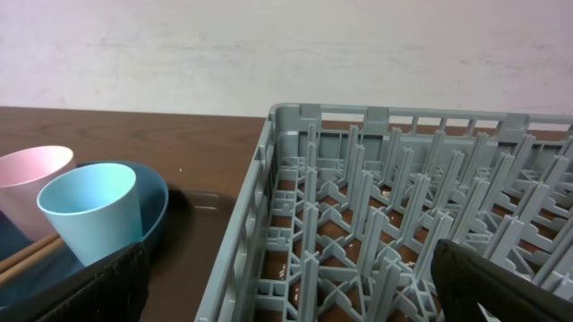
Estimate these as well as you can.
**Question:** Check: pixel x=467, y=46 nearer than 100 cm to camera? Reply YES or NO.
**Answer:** YES

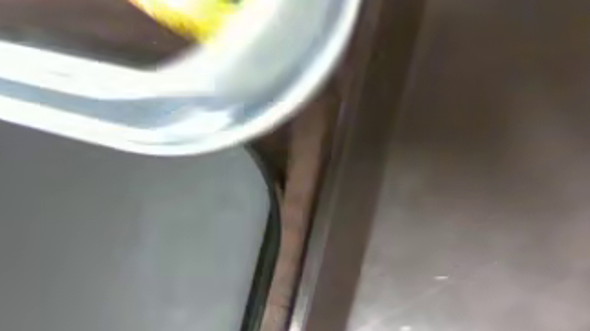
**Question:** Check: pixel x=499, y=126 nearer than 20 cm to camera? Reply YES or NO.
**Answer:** YES

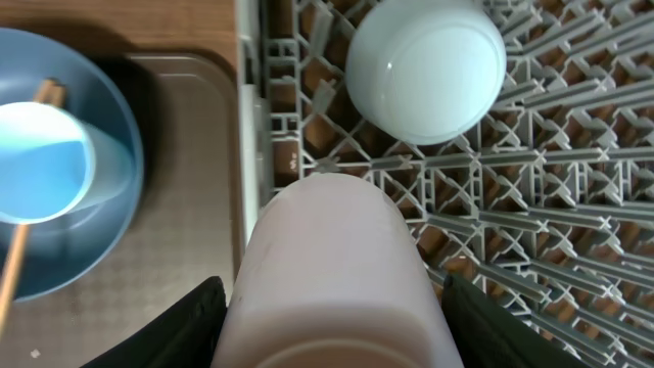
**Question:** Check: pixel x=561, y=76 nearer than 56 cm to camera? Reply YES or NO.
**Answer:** YES

